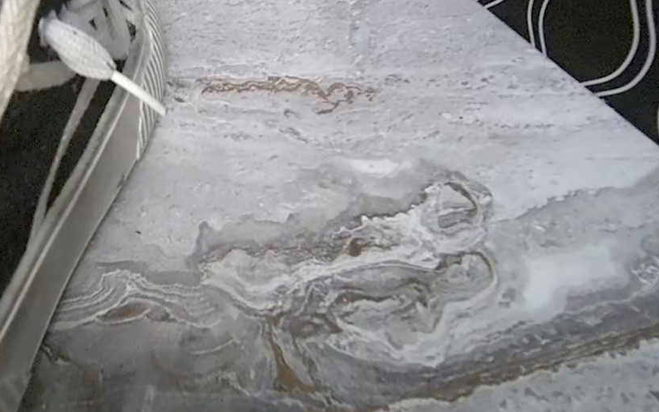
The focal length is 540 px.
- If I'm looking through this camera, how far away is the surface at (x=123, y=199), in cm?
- 19.0 cm.
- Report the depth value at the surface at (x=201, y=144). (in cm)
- 21.4 cm.
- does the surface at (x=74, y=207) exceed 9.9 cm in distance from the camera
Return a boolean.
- True
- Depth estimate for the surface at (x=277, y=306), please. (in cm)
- 17.8 cm.
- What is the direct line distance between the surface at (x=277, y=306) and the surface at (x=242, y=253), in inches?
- 0.8 in.
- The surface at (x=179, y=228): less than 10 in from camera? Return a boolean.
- True
